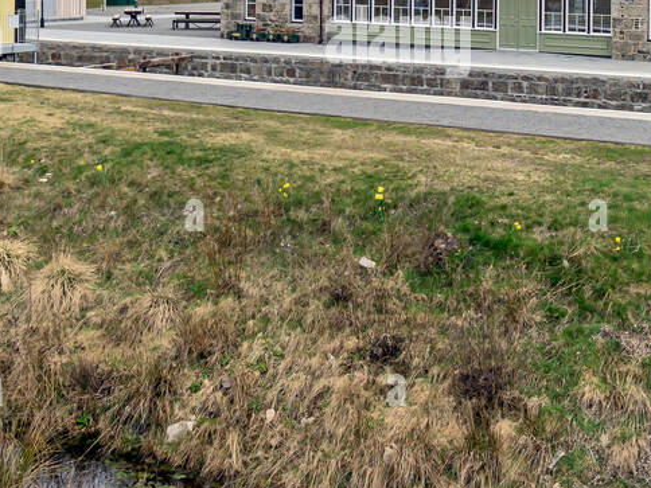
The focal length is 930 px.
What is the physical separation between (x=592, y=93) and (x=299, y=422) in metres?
14.3

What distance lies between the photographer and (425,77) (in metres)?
23.6

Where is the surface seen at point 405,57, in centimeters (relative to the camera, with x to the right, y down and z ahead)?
(233, -541, 2626)

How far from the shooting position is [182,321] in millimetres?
12387

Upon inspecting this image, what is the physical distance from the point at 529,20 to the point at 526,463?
22.0 metres

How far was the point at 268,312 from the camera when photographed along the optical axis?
12217mm

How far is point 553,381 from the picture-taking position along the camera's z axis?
33.8 ft

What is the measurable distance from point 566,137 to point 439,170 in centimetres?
365

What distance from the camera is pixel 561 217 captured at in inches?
483

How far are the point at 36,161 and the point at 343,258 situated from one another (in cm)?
668

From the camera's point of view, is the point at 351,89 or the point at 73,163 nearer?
the point at 73,163

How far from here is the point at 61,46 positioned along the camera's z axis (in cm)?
2918

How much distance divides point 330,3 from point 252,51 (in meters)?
5.16

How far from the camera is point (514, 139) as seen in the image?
1649cm

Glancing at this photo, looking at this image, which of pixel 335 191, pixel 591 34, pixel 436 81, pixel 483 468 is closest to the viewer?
pixel 483 468

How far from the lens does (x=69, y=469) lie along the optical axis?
10626mm

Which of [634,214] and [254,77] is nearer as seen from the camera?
[634,214]

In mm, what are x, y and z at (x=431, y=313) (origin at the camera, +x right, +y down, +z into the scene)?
(1318, 835, 11579)

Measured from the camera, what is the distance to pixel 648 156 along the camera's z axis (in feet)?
48.9

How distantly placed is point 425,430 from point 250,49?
21330 millimetres

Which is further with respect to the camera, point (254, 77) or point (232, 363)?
point (254, 77)

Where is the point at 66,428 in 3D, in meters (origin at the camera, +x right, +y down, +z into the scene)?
(-2.96, 2.07, 11.44)

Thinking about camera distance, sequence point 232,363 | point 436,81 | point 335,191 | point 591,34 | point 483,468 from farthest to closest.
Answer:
point 591,34, point 436,81, point 335,191, point 232,363, point 483,468
